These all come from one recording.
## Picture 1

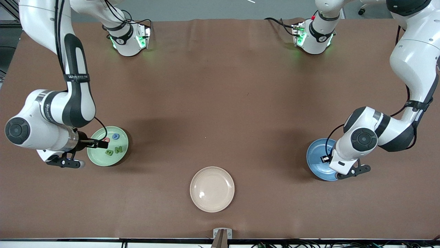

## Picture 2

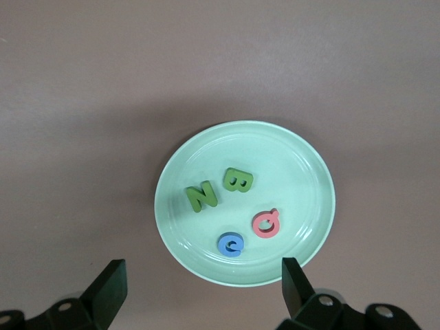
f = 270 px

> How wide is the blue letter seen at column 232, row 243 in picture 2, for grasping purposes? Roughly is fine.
Approx. 3 cm.
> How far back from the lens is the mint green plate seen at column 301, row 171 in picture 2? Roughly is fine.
Approx. 30 cm.
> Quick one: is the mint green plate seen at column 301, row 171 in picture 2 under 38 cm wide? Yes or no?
Yes.
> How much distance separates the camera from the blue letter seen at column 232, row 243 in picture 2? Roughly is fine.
Approx. 32 cm.
